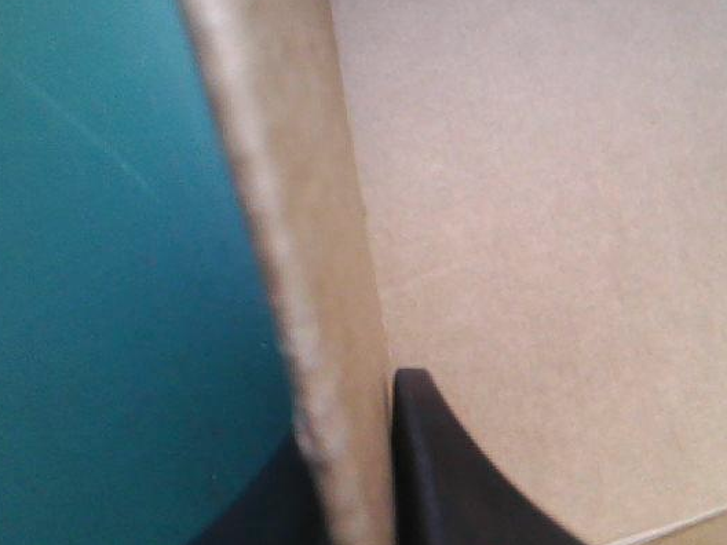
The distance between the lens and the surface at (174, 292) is 9 inches.
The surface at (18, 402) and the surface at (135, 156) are 3 inches apart.
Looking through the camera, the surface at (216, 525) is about 3 inches away.
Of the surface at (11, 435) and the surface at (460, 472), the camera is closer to the surface at (460, 472).
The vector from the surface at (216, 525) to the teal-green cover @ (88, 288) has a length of 7 inches.
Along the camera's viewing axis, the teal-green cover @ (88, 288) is 9 inches out.
